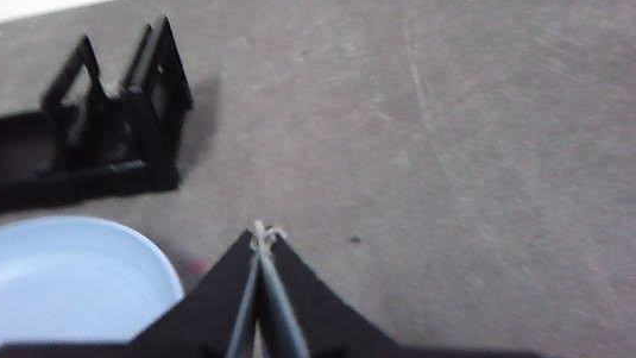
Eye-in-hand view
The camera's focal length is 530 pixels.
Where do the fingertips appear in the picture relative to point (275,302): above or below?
Above
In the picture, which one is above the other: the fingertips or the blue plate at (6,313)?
The fingertips
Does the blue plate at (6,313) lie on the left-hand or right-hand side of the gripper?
Left
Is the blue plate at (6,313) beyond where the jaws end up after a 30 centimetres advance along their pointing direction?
No
